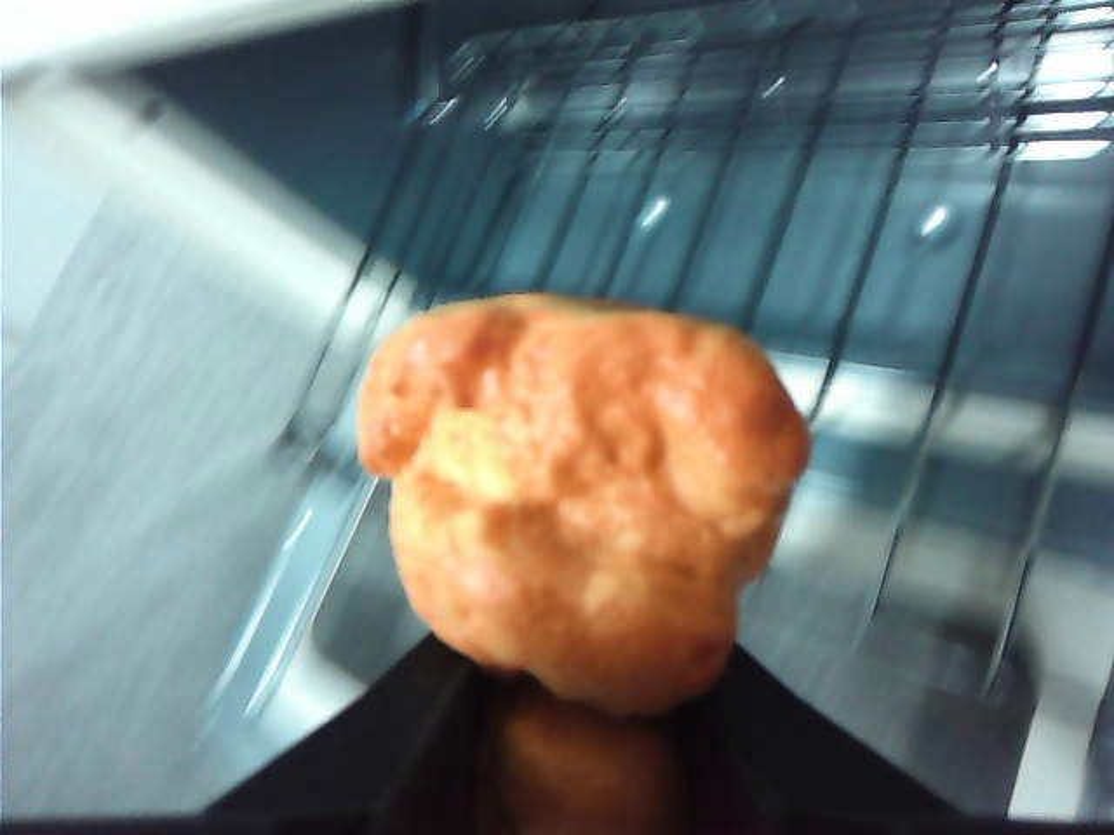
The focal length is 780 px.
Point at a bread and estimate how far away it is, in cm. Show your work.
Position in the image: (594, 460)
Edges: (361, 403), (767, 559)
Span in pixels = √((767 − 361)² + (559 − 403)²) = 435 px
Actual span ≈ 4.8 cm
Distance = focal length × actual span ÷ span in pixels = 780 × 4.8 ÷ 435 = 8.6 cm
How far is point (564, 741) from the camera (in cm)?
8.2
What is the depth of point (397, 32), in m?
0.29
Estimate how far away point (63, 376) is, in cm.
58.9
